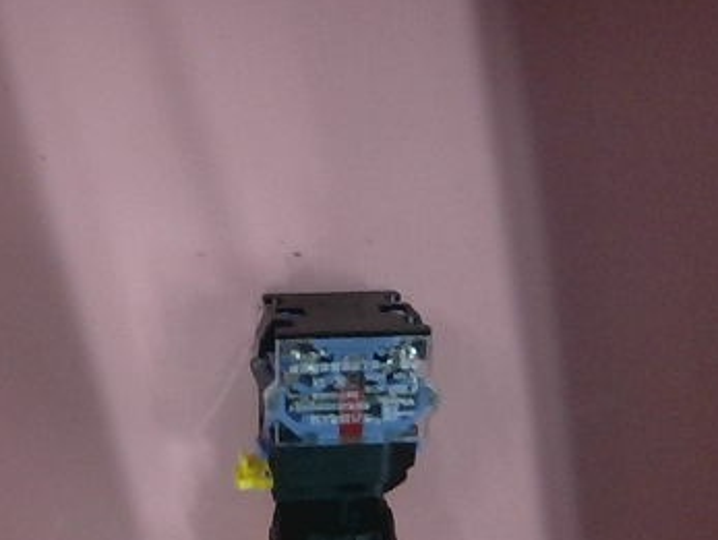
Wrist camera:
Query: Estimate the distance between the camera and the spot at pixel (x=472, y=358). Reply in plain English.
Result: The scene depth at the spot at pixel (x=472, y=358) is 23.8 cm.
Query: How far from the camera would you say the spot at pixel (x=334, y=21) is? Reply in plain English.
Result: From where the picture was taken, the spot at pixel (x=334, y=21) is about 20.9 cm away.
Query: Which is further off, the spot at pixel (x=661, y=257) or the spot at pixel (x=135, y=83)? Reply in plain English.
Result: In this photo, of the spot at pixel (x=661, y=257) and the spot at pixel (x=135, y=83), the more distant one is the spot at pixel (x=661, y=257).
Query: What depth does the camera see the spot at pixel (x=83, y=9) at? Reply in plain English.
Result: From the lens, the spot at pixel (x=83, y=9) is about 19.9 cm away.
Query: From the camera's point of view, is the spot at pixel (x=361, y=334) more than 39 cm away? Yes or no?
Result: no
